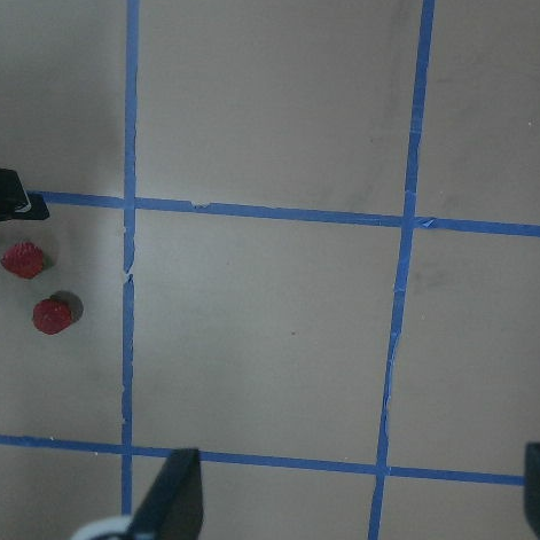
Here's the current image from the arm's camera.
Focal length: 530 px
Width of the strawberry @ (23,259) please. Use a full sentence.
For the strawberry @ (23,259), the width is 3.0 centimeters.

